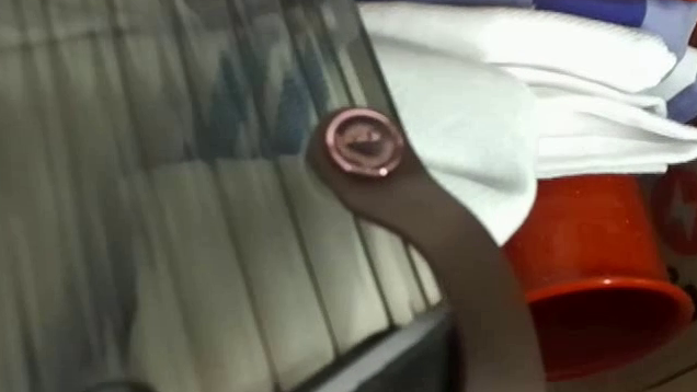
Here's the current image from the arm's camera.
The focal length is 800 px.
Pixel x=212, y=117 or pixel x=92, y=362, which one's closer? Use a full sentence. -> Between pixel x=92, y=362 and pixel x=212, y=117, the one more in the foreground is pixel x=92, y=362.
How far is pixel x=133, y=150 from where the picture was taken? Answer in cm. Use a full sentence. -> The distance from the camera to pixel x=133, y=150 is 17.1 cm.
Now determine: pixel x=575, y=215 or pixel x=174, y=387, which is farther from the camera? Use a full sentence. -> Depth comparison of pixel x=575, y=215 and pixel x=174, y=387: the farther is pixel x=575, y=215.
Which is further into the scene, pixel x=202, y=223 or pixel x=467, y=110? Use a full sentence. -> Of the two, pixel x=202, y=223 and pixel x=467, y=110, the farther is pixel x=467, y=110.
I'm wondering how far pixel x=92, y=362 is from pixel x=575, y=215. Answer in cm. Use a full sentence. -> The vector from pixel x=575, y=215 to pixel x=92, y=362 has a length of 17.3 cm.
